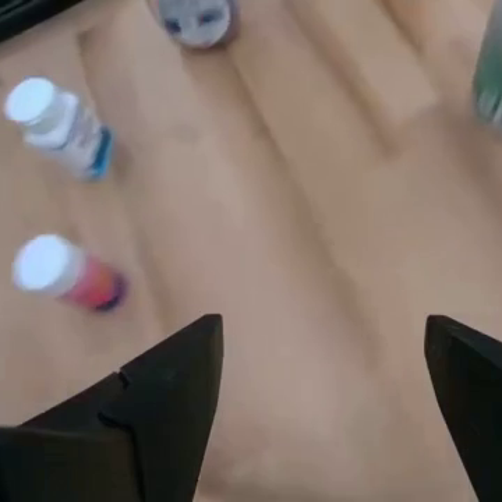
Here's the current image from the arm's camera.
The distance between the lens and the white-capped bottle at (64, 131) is 34.7 cm.
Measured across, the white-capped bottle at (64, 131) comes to 5.0 cm.
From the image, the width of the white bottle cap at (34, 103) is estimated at 4.1 cm.
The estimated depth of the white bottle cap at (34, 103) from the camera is 33.1 cm.
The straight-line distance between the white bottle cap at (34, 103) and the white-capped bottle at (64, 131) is 2.7 cm.
